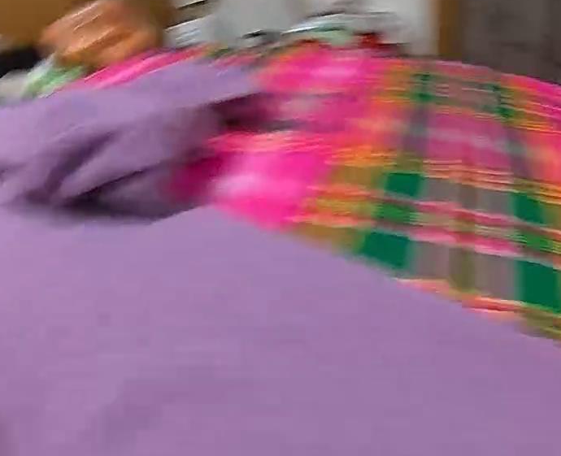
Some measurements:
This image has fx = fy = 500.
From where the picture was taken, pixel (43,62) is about one hundred fifteen centimetres away.
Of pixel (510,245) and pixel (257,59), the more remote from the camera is pixel (257,59).
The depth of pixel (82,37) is one hundred twenty centimetres.
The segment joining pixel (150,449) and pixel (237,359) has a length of five centimetres.
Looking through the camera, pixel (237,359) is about eighteen centimetres away.
